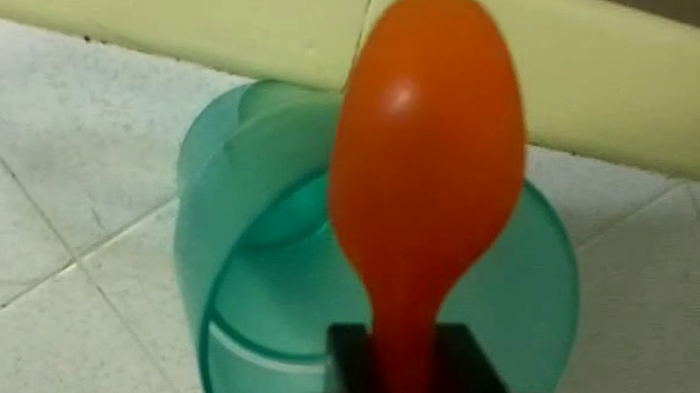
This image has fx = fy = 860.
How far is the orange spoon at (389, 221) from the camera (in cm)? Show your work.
True size: about 2.9 cm
Opposite edges: (330, 209), (491, 242)
Apparent size = sqrt((491 - 330)^2 + (242 - 209)^2) = 164 px
Distance = focal length * true size / apparent size = 860 * 2.9 / 164 = 15.2 cm
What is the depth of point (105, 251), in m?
0.314
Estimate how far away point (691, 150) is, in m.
0.338
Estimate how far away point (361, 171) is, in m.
0.150
